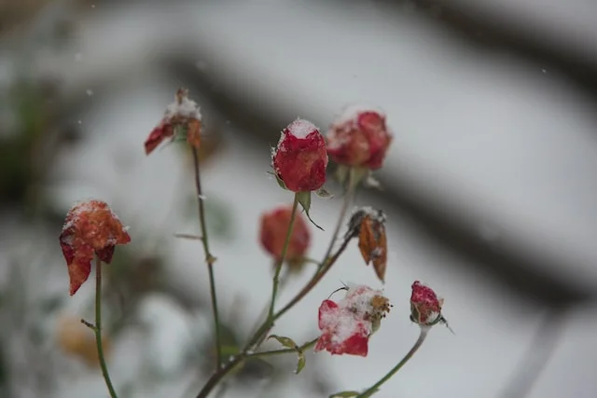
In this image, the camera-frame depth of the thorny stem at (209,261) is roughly 49 cm.
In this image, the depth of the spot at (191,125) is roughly 48 cm.
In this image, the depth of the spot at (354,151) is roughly 51 cm.
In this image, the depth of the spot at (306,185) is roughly 45 cm.
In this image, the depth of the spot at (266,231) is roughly 57 cm.
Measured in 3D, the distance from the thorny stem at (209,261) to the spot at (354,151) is 8 cm.
